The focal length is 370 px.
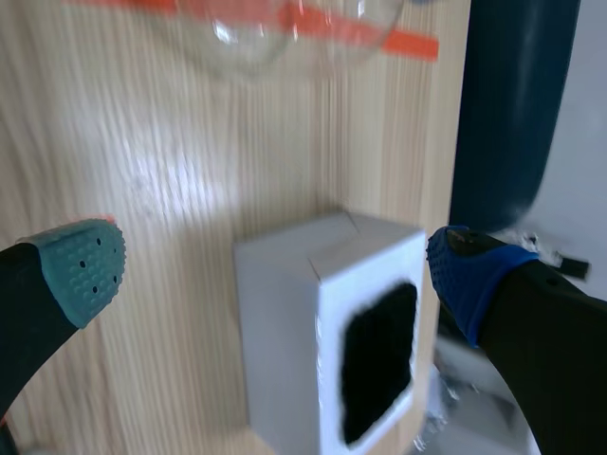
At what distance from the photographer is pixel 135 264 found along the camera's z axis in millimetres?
197

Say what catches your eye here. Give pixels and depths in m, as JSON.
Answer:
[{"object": "black cloth", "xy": [379, 359], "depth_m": 0.235}]

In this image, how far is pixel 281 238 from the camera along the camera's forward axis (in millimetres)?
251

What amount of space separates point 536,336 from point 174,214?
182mm

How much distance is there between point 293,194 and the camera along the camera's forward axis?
10.51 inches

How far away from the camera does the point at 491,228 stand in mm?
475

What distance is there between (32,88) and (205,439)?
0.238m

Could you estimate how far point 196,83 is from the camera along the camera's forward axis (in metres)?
0.198

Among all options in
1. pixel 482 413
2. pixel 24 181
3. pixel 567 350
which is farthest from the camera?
pixel 482 413

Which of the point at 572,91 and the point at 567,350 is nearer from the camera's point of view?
the point at 567,350

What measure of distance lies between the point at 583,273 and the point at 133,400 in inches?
66.49

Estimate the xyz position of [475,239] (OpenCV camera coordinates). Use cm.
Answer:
(4.0, 0.3, 9.0)

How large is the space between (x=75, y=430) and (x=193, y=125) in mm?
174

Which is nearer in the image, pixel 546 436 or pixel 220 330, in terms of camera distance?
pixel 546 436

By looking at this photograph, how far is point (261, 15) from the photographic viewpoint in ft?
0.708

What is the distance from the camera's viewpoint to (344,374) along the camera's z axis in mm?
218

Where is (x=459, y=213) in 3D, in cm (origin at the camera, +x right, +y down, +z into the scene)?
(19.3, -1.5, 47.8)

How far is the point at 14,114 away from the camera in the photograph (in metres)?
0.148
